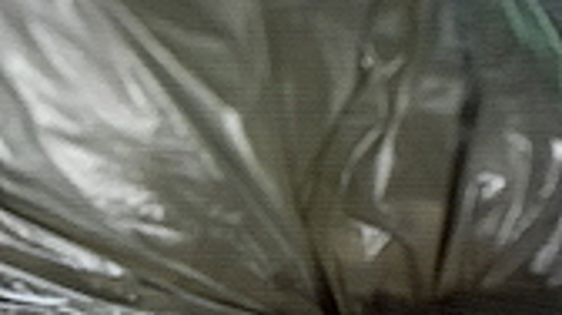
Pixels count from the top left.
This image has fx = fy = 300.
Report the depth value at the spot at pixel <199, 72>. 0.129m
